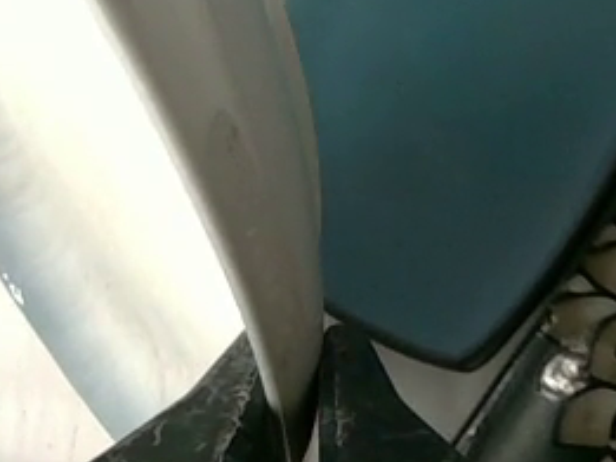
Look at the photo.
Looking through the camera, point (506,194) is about 0.246 meters away.
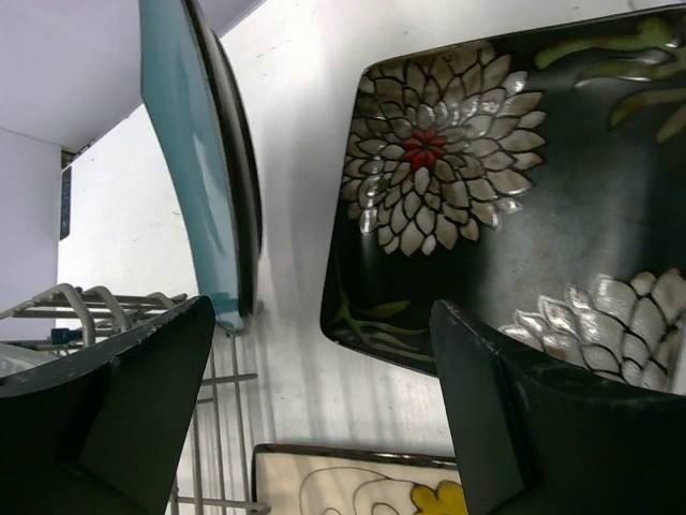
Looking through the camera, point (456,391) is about 0.116 meters away.
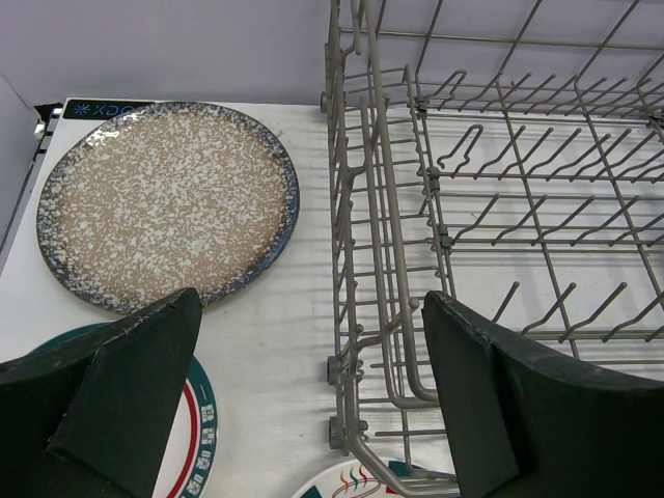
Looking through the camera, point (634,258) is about 0.459 meters away.
